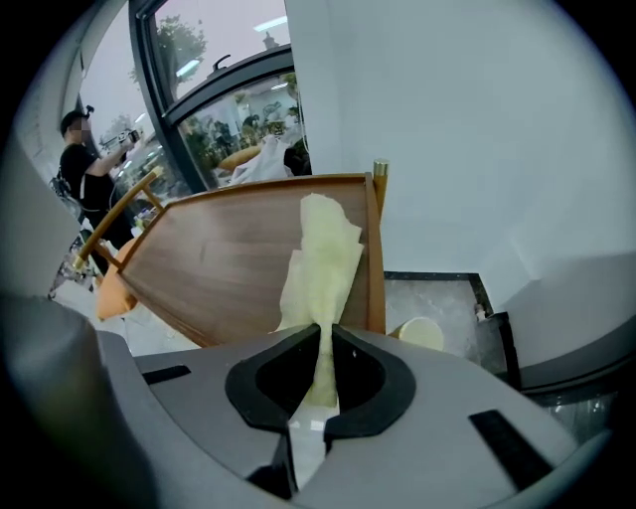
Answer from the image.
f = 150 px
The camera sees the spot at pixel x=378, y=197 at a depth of 235mm.
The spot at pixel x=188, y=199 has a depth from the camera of 337mm.
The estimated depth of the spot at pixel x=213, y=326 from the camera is 128mm.
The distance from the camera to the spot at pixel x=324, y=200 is 149mm.
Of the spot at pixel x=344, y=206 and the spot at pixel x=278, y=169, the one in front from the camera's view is the spot at pixel x=344, y=206.
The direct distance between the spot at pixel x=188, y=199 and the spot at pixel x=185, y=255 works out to 263mm.
